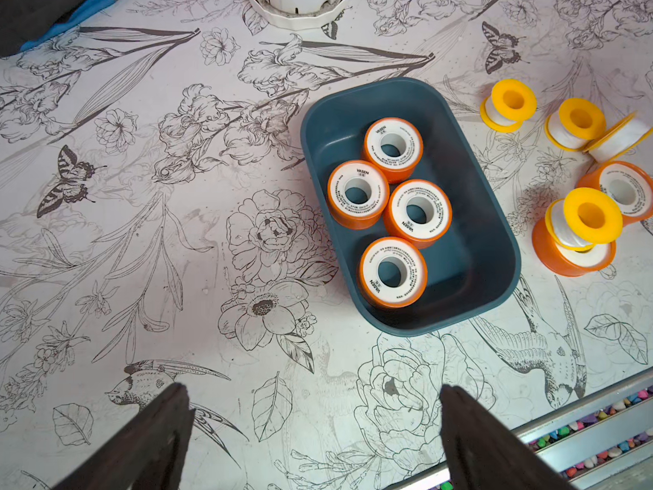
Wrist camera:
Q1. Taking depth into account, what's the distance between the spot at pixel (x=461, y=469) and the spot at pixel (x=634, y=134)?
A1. 42.2 centimetres

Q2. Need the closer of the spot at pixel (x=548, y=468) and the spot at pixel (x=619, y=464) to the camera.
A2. the spot at pixel (x=548, y=468)

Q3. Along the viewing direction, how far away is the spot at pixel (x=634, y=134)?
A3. 32.7 centimetres

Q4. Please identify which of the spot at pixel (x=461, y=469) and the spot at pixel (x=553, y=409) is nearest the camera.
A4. the spot at pixel (x=461, y=469)

